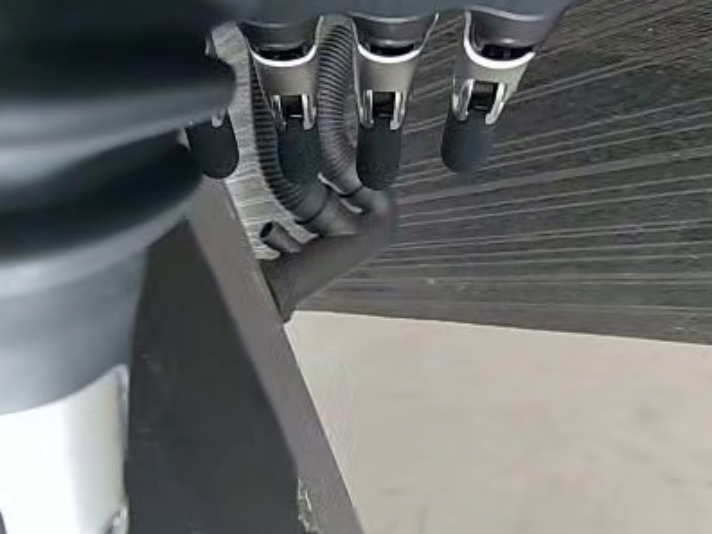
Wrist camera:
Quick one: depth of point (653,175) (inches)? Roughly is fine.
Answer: 26
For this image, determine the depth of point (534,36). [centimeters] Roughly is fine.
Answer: 13
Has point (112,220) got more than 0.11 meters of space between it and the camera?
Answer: no
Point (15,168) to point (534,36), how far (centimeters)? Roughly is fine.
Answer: 11
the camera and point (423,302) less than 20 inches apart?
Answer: no
